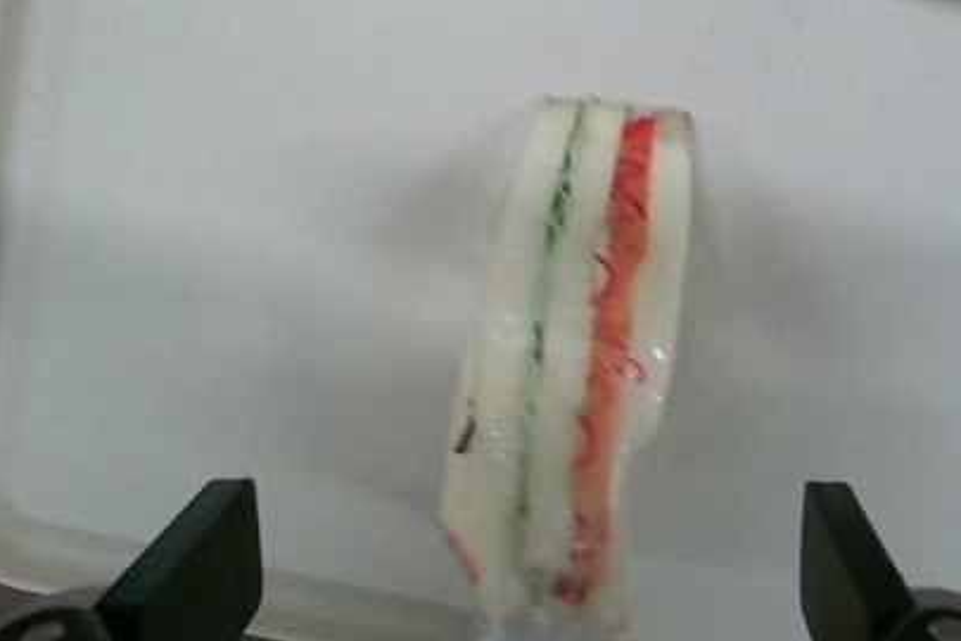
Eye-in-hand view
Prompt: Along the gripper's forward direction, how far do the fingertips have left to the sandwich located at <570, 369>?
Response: About 7.8 centimetres

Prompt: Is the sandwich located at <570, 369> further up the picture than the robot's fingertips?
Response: Yes

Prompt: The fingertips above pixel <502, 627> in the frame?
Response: Yes

